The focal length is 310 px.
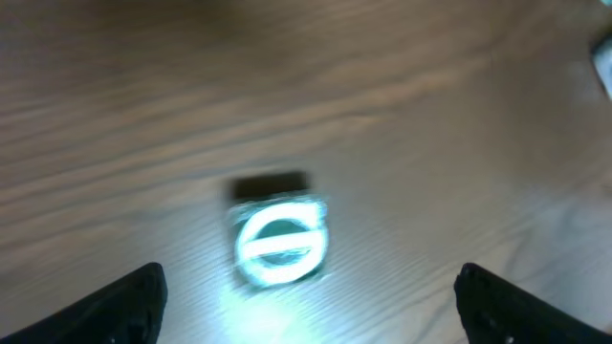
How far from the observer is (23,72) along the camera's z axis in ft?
0.591

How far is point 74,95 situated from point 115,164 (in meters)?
0.048

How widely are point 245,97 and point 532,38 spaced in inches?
11.08

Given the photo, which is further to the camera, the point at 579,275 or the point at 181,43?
the point at 579,275

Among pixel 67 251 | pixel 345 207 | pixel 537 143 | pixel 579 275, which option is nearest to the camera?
pixel 67 251

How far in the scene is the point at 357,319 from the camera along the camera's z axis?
26.9 centimetres

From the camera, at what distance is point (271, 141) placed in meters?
0.229

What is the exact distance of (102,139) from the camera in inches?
7.71

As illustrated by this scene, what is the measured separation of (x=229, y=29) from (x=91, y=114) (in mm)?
105

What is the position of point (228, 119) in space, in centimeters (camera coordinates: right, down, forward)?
(-5.7, -3.7, 21.8)

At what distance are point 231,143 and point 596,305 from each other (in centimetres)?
46.5

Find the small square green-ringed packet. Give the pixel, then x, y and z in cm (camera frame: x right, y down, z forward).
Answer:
(280,242), at (-2.2, 5.4, 23.9)

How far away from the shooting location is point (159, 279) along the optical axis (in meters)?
0.095

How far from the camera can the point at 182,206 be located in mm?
215

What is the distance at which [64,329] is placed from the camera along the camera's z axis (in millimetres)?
62

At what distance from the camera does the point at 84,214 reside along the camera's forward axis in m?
0.197

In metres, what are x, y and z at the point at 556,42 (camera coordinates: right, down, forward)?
(0.246, -0.130, 0.306)
